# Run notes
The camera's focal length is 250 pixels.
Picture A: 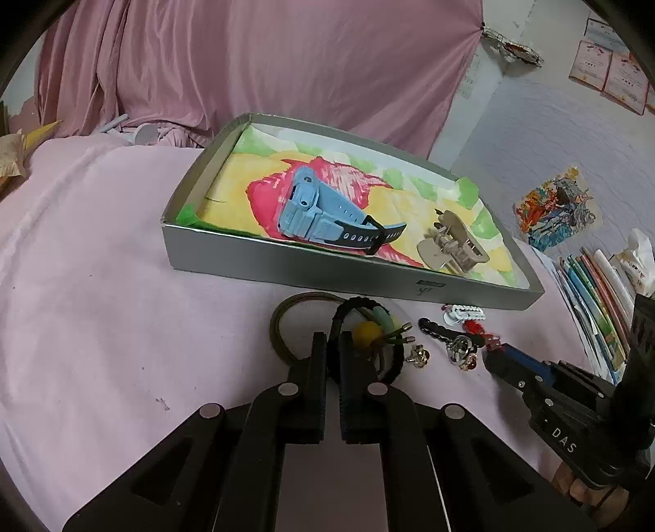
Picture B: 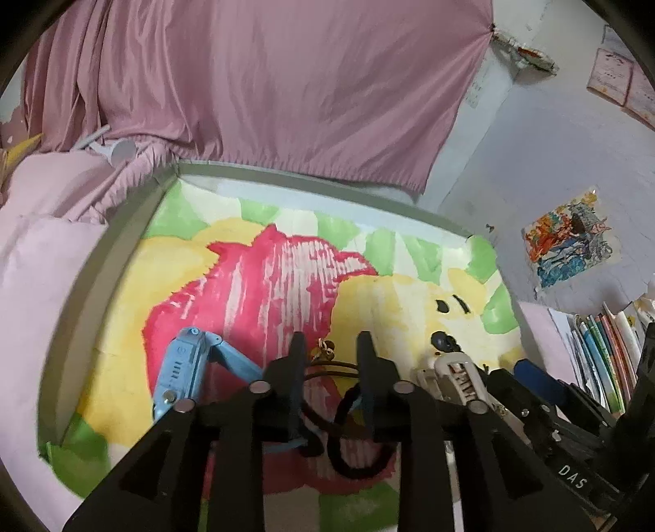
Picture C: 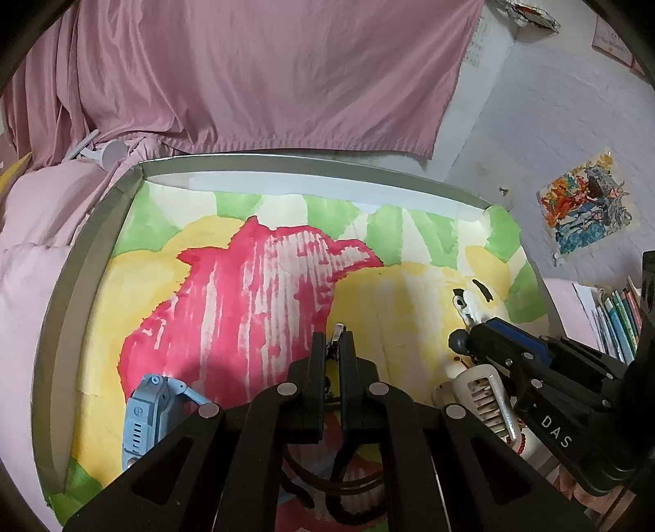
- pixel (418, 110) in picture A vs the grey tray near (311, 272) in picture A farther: pixel (418, 110) in picture A
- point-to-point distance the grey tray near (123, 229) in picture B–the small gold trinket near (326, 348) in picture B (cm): 16.2
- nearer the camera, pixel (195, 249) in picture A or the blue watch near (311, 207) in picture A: pixel (195, 249) in picture A
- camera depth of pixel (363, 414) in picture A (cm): 6.5
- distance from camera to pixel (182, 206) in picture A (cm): 13.3
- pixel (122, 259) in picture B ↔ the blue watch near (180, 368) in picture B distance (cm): 11.1
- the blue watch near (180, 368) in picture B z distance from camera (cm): 7.8
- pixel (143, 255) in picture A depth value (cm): 12.9
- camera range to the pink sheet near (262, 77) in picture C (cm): 70.2
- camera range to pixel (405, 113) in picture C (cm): 85.6
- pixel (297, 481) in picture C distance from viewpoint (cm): 8.6
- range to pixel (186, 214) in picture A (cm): 11.1
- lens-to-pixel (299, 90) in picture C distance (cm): 77.0
